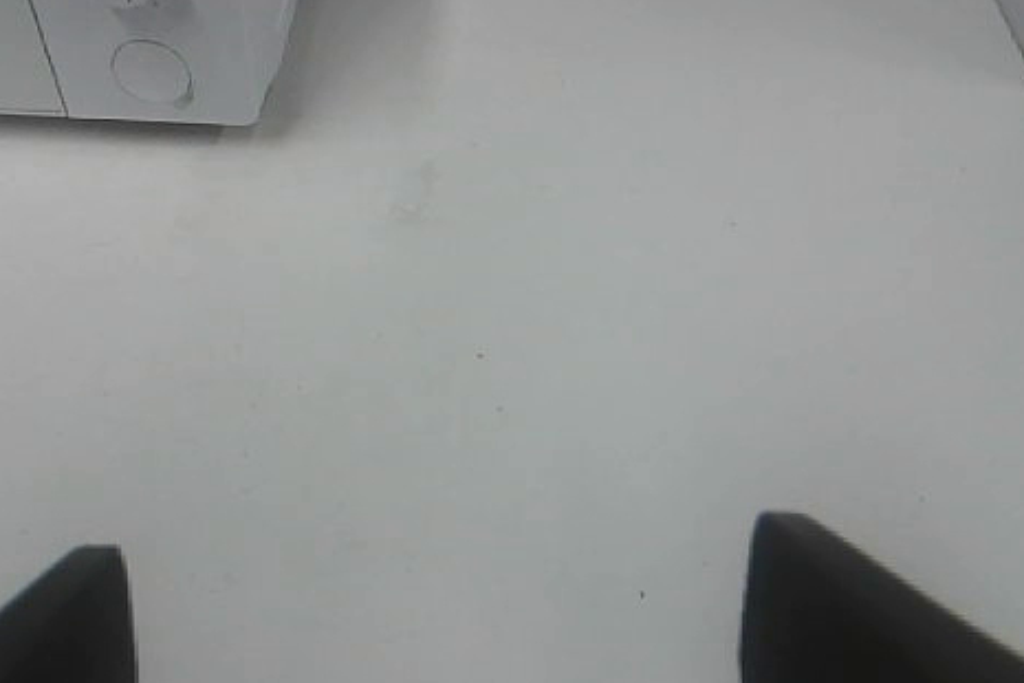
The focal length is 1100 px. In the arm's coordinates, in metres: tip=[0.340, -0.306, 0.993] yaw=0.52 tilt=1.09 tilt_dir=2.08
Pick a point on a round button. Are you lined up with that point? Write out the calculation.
Round button: at (148, 69)
Spot straight below the gripper: below the image
Offset right in the image ≈ -0.111 m
Offset up in the image ≈ 0.357 m
Image right, in the arm's axes = (cos(yaw), sin(yaw)) = (cos(0.52), sin(0.52)) = (0.868, 0.497)
Image up, in the arm's axes = (-sin(yaw), cos(yaw)) = (-0.497, 0.868)
Move = offset right × image right + offset up × image up = -0.111 × (0.868, 0.497) + 0.357 × (-0.497, 0.868) = (-0.274, 0.255) m
Target = tip + move = (0.340, -0.306) + (-0.274, 0.255) = (0.066, -0.051) m
Distance to move = √((-0.274)² + 0.255²) = 0.374 m
Lined up (within 0.02 m)? 0.374 ≥ 0.02, so no
